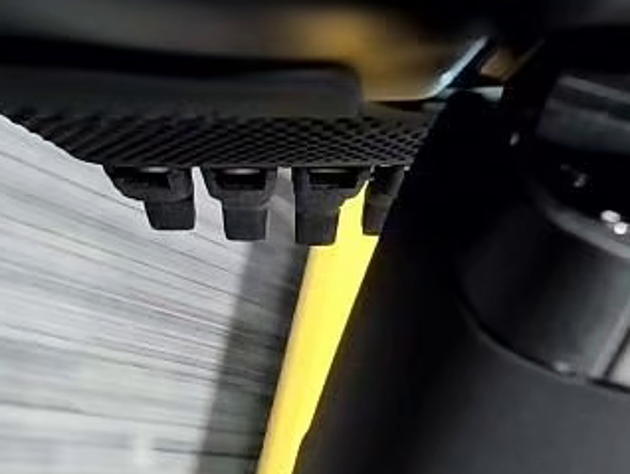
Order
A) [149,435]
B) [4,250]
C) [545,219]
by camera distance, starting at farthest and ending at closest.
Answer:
1. [149,435]
2. [4,250]
3. [545,219]

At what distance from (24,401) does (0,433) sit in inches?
1.54

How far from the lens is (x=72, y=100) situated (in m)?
0.069

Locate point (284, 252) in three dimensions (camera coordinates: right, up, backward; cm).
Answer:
(-4.9, -2.8, -93.7)

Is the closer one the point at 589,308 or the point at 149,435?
the point at 589,308

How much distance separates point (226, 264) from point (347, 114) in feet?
2.595

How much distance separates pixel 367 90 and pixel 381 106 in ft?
0.046

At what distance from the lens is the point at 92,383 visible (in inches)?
27.38

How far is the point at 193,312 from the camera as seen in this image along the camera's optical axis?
0.806m

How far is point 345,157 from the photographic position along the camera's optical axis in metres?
0.106

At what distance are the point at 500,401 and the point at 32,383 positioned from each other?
0.686 m

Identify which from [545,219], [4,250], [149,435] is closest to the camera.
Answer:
[545,219]

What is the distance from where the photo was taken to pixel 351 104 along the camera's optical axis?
0.069 meters

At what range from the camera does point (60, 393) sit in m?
0.666

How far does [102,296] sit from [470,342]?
27.65 inches

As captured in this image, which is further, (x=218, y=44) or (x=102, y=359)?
(x=102, y=359)

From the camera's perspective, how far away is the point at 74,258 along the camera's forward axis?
0.678 metres

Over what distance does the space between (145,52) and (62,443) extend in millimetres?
716

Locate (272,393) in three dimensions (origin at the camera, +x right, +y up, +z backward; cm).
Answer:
(-6.7, -24.8, -92.5)

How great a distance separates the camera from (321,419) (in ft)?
0.254

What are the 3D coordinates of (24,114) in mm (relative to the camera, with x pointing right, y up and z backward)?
(-36, 15, -75)

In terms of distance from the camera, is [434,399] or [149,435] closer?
[434,399]

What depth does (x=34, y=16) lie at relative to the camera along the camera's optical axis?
0.178ft
